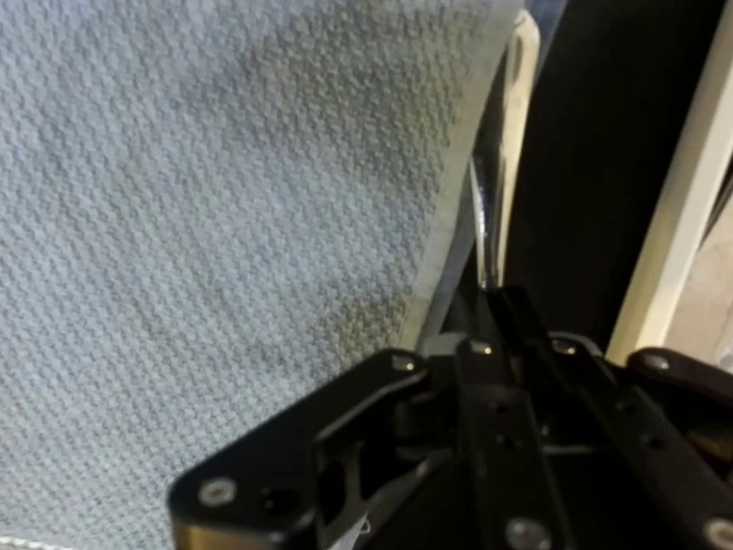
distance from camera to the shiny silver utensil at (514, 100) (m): 0.154
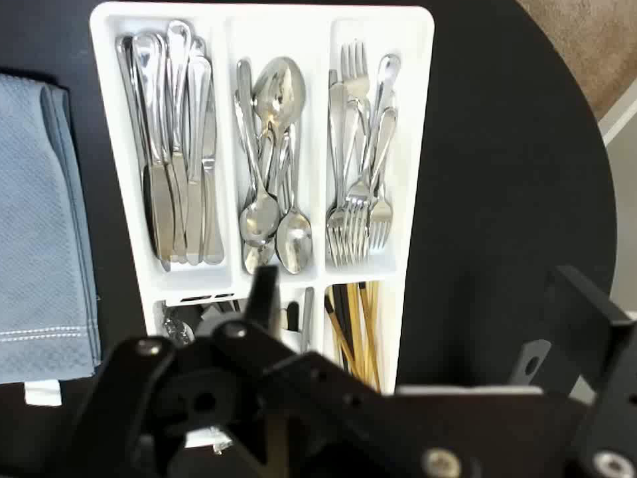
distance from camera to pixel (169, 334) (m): 0.546
